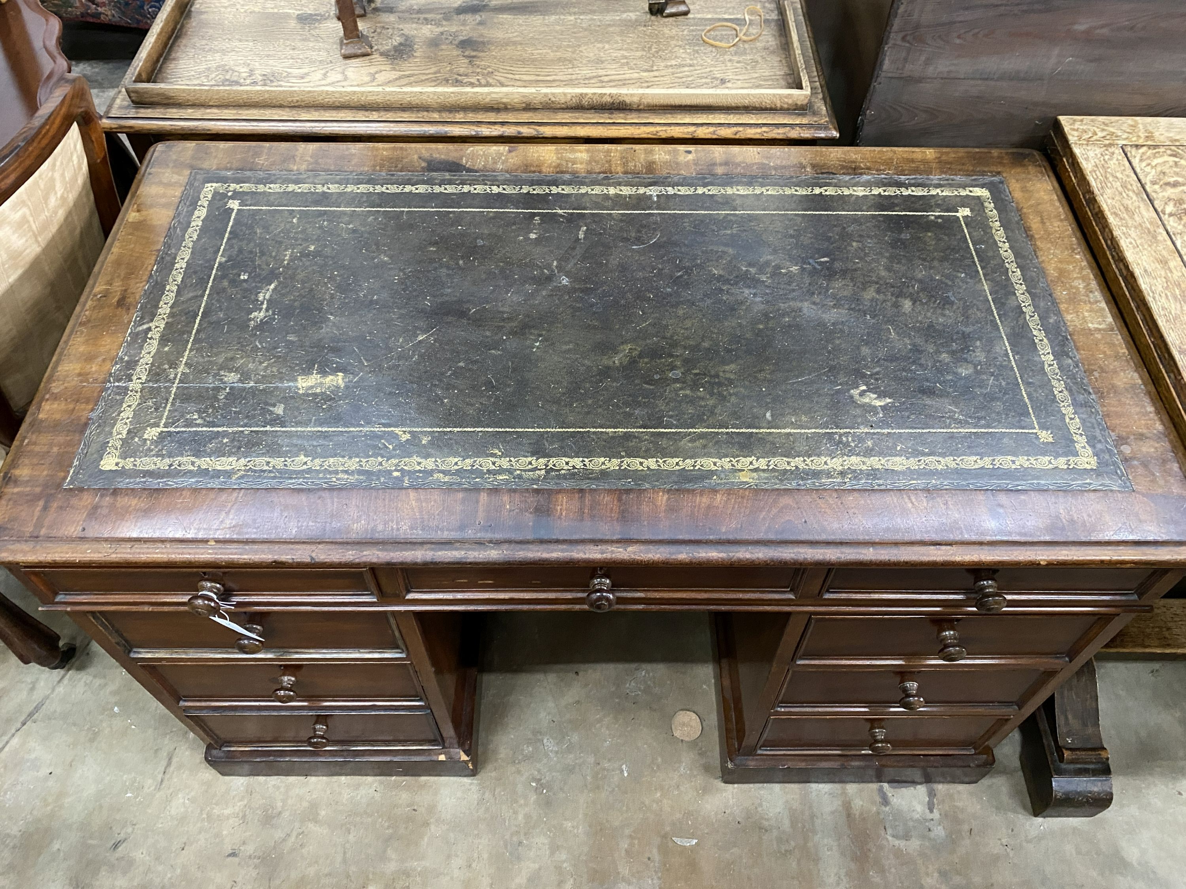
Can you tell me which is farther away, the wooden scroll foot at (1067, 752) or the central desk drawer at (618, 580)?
the wooden scroll foot
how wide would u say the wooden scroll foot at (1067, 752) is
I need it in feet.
approximately 0.4 feet
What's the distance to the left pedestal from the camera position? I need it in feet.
approximately 4.6 feet
